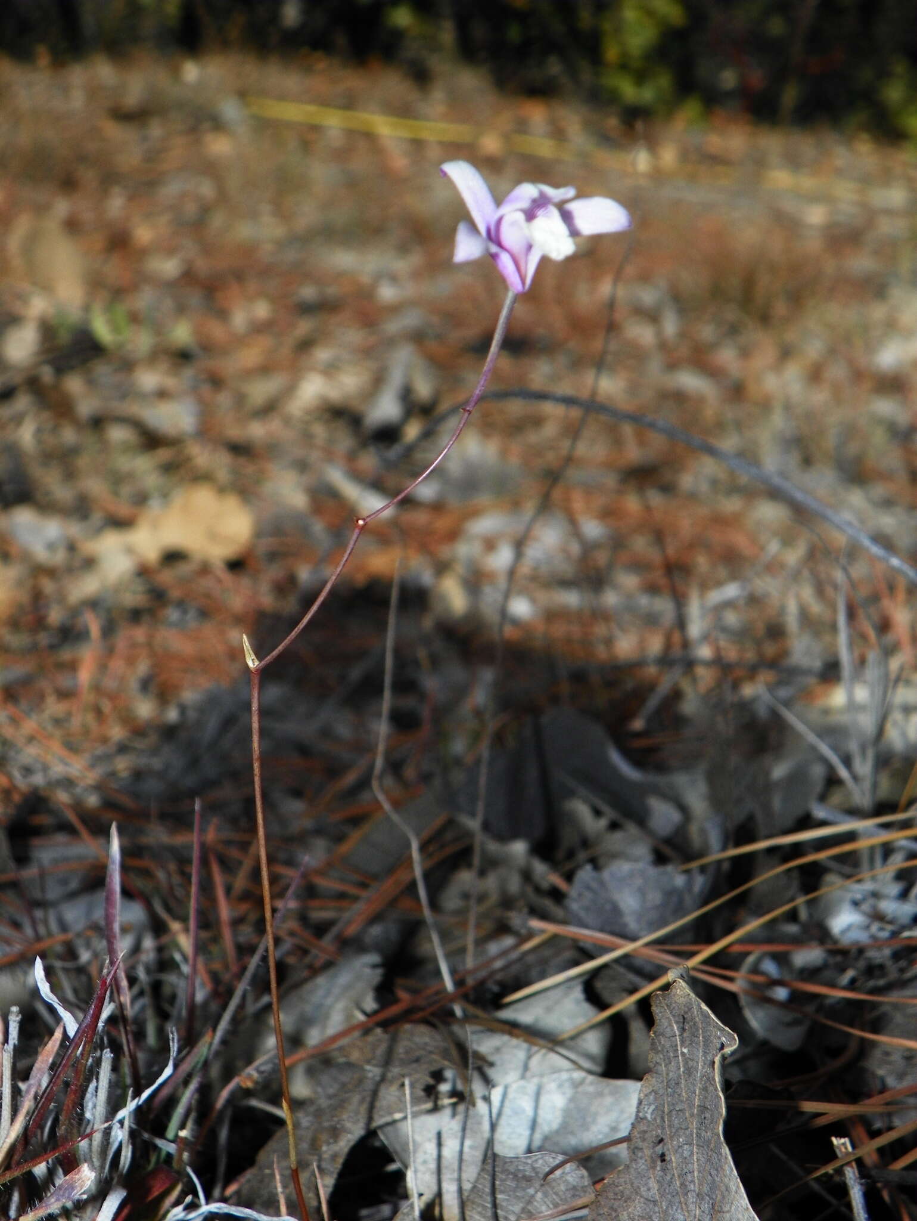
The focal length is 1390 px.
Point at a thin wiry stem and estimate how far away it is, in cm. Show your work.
Position in the image: (502, 620)
Endpoints: (465, 962), (630, 242)
Span in the image = sqrt((630 - 465)^2 + (962 - 242)^2) = 739 px
True span ≈ 14.1 cm
Depth = focal length * true span / span in the image = 1390 * 14.1 / 739 = 26.5 cm
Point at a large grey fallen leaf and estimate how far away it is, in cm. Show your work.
Position in the image: (514, 1130)
Endpoints: (397, 1159), (636, 1098)
Span in the image = sqrt((636 - 397)^2 + (1159 - 1098)^2) = 247 px
True span ≈ 4.2 cm
Depth = focal length * true span / span in the image = 1390 * 4.2 / 247 = 23.6 cm
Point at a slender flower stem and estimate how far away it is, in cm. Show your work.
Position in the image: (407, 490)
Endpoints: (264, 669), (513, 292)
Span in the image = sqrt((513 - 264)^2 + (669 - 292)^2) = 452 px
True span ≈ 6.5 cm
Depth = focal length * true span / span in the image = 1390 * 6.5 / 452 = 20.0 cm
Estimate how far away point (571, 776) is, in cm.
30.4
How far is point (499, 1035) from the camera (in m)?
0.254
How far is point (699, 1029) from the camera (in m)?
0.210
